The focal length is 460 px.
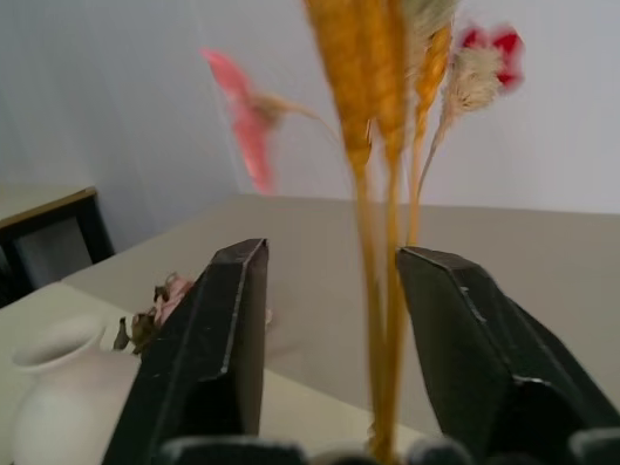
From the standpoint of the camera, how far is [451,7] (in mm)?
108

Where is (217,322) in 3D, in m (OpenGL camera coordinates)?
(-0.013, -0.013, -0.066)

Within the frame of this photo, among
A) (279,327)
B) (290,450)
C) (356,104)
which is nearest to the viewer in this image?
(290,450)

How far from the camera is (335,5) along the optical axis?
9.7 cm

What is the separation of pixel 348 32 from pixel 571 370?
0.253ft

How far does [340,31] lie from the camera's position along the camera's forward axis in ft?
0.33

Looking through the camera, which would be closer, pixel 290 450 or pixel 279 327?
pixel 290 450

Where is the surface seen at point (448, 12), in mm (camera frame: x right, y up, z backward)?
(33, 52, -108)

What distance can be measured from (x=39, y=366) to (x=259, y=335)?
208mm

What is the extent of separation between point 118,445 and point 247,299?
27mm

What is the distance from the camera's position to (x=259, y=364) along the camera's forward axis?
0.255ft

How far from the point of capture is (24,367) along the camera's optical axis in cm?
23.1

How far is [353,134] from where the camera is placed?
120 mm

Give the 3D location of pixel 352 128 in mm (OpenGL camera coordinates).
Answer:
(11, 27, -119)

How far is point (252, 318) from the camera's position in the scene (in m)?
0.07

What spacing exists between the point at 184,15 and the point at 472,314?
37.07 inches

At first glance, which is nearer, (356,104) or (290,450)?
(290,450)

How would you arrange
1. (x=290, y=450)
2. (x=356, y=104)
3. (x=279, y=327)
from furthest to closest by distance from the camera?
(x=279, y=327) > (x=356, y=104) > (x=290, y=450)

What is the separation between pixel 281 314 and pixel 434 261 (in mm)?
425

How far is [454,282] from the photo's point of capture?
77mm

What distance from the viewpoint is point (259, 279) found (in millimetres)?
85

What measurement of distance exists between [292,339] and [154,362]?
1.321 feet
